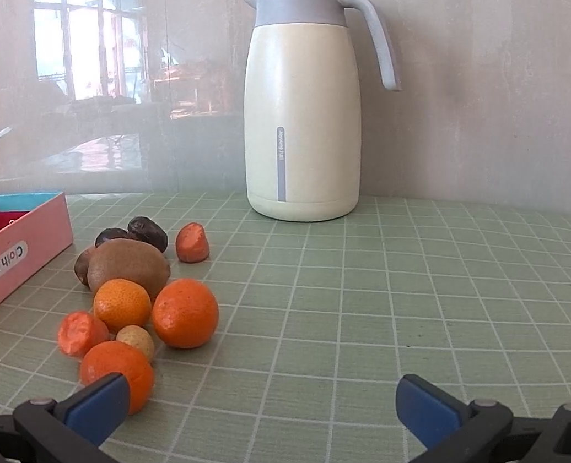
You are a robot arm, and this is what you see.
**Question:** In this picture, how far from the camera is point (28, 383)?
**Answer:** 7.8 in.

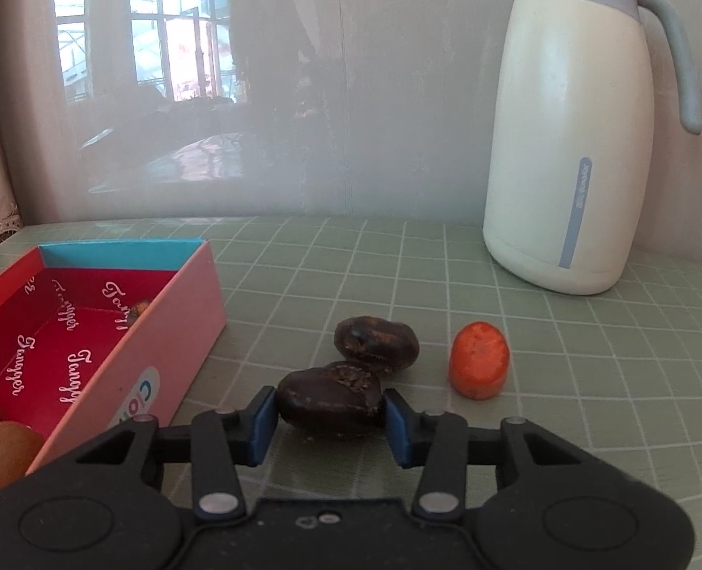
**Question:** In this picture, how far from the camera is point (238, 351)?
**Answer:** 7.9 in.

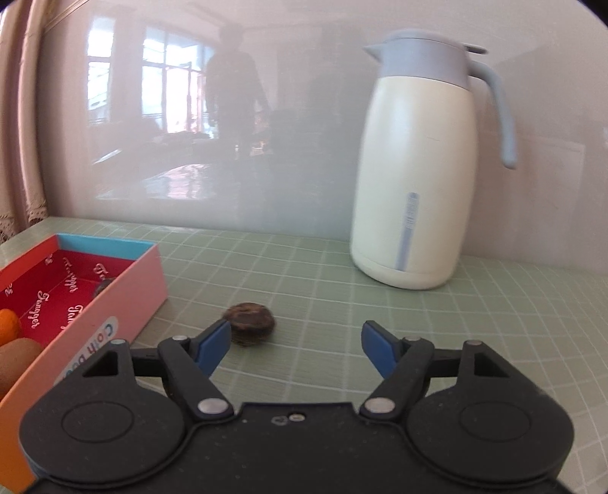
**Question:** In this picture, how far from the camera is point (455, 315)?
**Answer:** 9.3 in.

